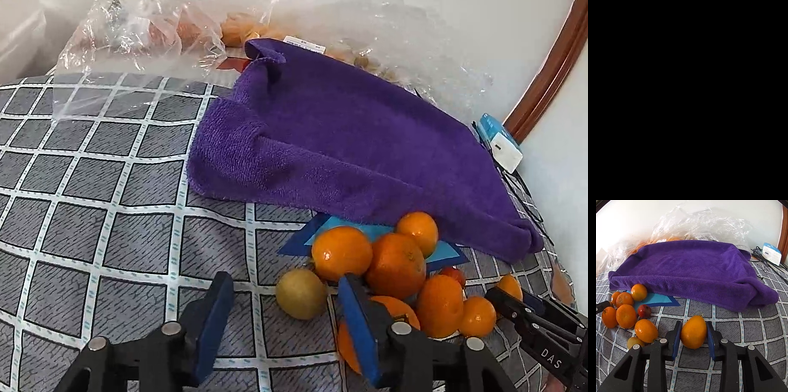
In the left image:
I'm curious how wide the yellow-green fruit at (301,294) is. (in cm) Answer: About 2.7 cm across.
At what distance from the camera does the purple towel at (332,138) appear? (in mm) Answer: The depth is 218 mm.
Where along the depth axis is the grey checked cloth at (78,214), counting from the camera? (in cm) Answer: About 11.3 cm.
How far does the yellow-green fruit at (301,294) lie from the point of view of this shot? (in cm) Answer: It's about 11.6 cm away.
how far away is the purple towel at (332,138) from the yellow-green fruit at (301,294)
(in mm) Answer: Close to 148 mm.
